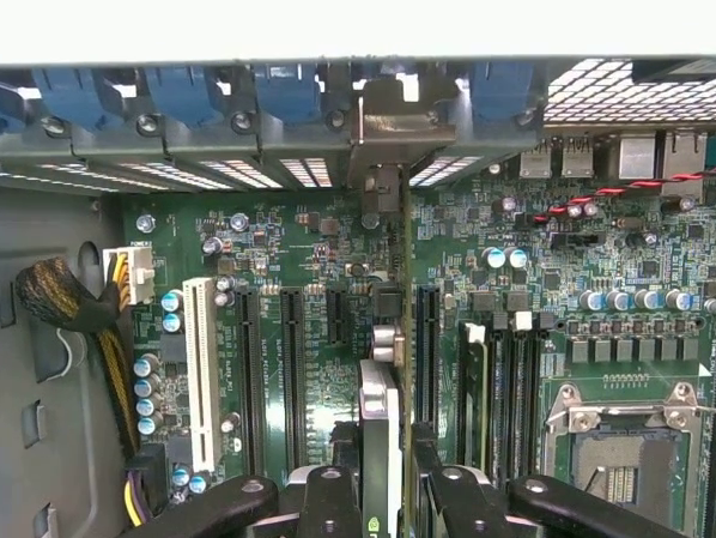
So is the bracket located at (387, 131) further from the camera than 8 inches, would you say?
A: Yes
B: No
B: No

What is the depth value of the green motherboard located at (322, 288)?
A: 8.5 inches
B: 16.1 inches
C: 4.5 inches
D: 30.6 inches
A: 8.5 inches

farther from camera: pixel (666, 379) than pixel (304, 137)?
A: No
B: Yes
B: Yes

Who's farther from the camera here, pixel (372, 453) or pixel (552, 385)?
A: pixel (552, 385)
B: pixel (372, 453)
A: pixel (552, 385)

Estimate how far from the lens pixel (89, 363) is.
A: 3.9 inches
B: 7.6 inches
B: 7.6 inches

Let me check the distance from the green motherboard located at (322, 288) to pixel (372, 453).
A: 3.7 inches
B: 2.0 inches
A: 3.7 inches

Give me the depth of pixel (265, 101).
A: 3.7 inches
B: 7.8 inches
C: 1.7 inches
A: 3.7 inches

